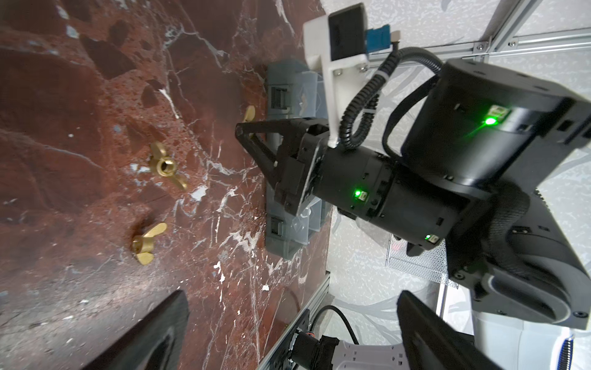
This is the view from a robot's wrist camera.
Estimate the left/right move needed to align the gripper with the brass wing nut located at (142, 244). Use mm. A rough figure will do.
Left by 128mm

Advance the TCP 100mm along its approach direction: would it remain short of the brass wing nut located at (142, 244)?
No

